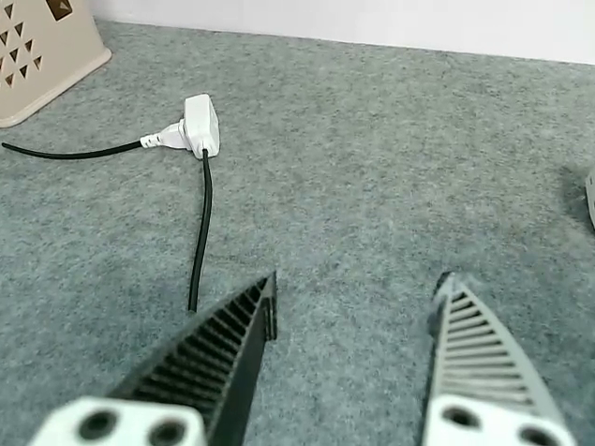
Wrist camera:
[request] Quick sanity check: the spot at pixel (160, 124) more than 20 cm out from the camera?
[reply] Yes
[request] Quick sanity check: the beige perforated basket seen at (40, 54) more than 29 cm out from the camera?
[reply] Yes
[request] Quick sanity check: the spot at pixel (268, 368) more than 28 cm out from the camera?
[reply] No
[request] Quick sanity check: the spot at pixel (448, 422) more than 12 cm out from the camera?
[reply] No
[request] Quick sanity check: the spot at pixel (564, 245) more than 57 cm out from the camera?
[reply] No
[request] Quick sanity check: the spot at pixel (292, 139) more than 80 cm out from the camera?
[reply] No
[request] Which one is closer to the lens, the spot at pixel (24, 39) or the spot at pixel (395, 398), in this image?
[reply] spot at pixel (395, 398)
